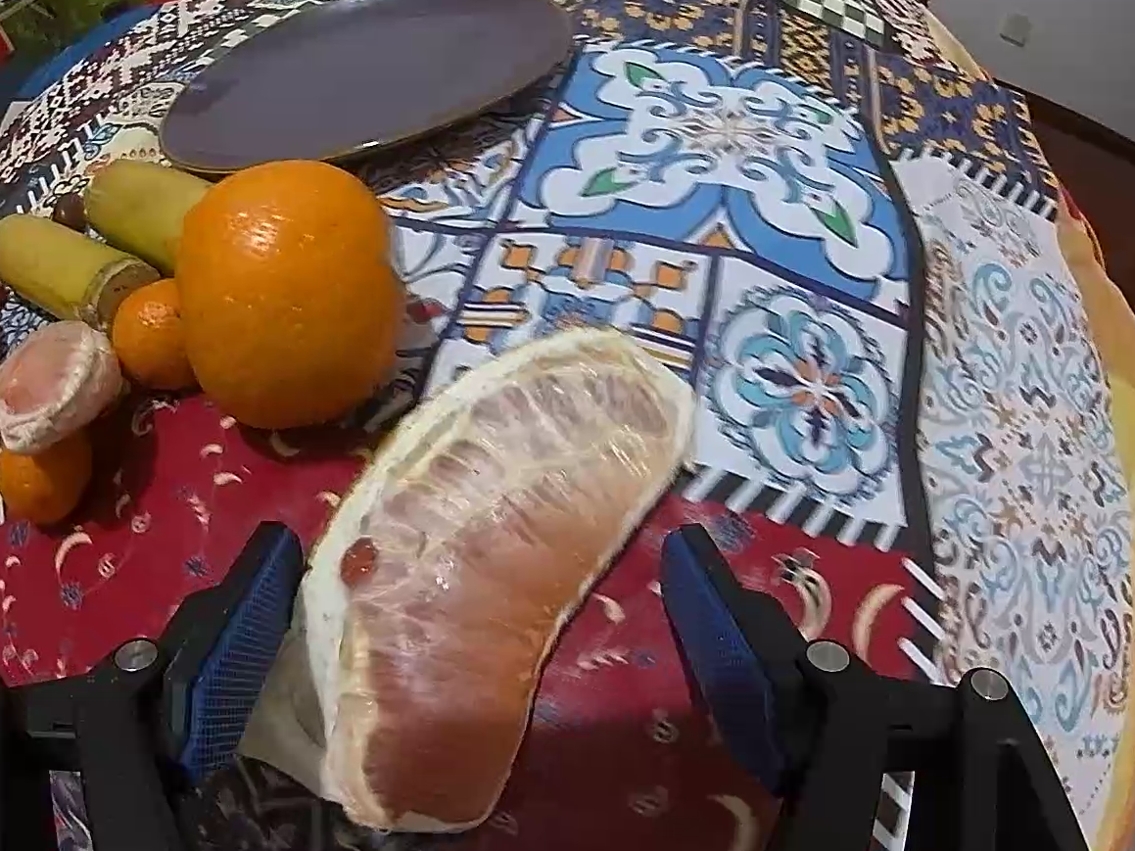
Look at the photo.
true width of the big pomelo segment	4.8 cm
the dark purple plate vs the big pomelo segment farther	the dark purple plate
point-to-point distance the big pomelo segment near (496, 577)–the dark purple plate near (368, 73)	24.1 cm
